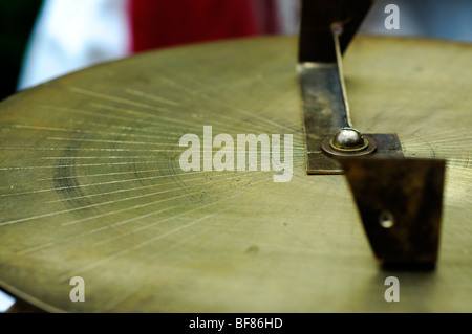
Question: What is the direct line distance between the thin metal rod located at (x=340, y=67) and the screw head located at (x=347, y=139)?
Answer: about 54 mm

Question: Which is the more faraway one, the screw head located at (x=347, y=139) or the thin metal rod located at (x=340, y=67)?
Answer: the thin metal rod

